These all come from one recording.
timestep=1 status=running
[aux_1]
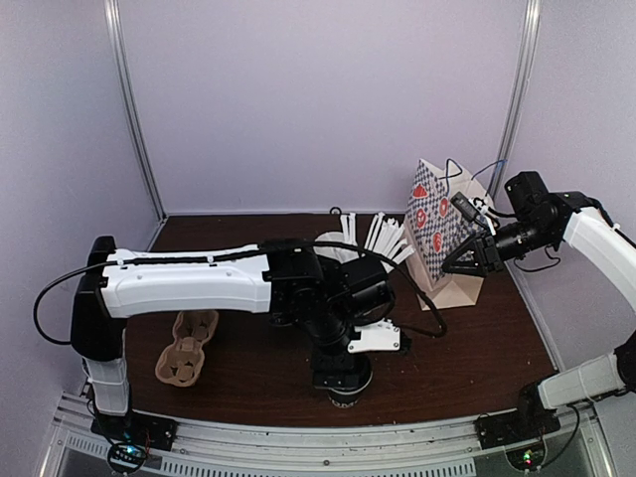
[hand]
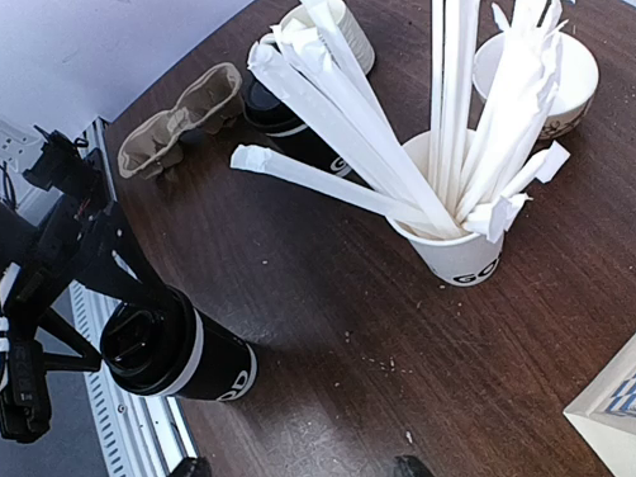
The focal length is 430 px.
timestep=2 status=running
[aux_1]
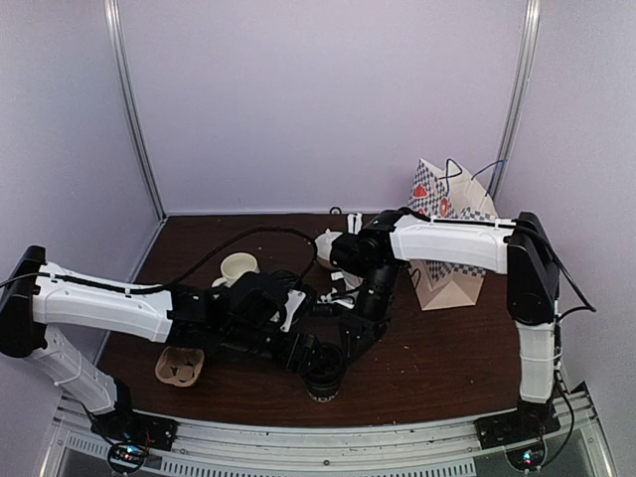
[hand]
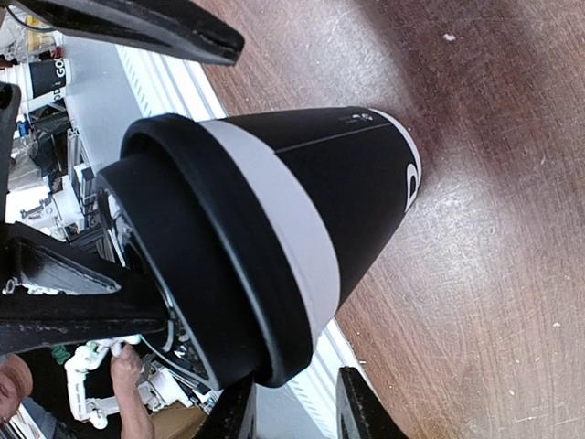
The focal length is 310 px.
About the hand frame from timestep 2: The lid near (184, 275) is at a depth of 53 mm.
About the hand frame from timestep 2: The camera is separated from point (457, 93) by 114 mm.
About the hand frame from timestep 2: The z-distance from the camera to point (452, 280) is 151 mm.
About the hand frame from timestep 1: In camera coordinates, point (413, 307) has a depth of 350 mm.
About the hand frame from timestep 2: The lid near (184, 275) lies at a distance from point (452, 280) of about 145 mm.
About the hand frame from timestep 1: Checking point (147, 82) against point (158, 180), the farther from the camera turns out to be point (147, 82).
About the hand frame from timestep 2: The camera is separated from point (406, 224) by 158 mm.
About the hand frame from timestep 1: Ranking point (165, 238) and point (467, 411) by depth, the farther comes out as point (165, 238).
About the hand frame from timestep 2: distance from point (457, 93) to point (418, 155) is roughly 35 mm
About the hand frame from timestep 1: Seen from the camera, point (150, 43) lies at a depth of 733 mm.
